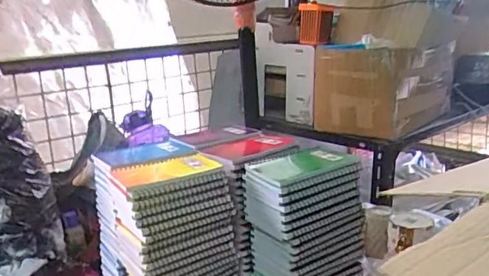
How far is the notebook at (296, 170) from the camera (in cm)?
66.1
